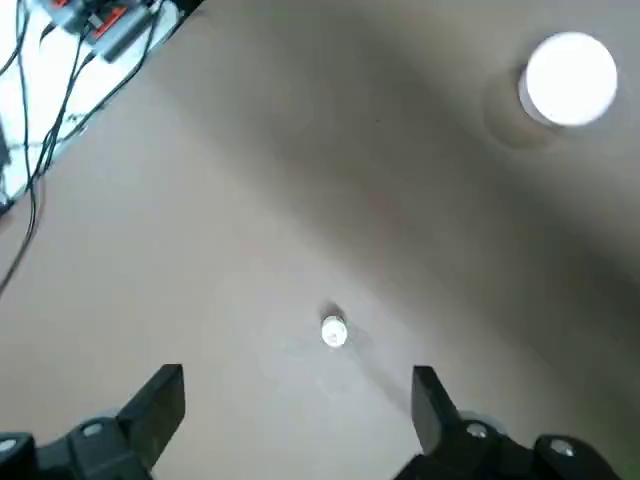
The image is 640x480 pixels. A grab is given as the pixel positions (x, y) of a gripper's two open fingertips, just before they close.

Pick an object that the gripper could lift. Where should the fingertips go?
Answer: [[315, 331], [352, 326]]

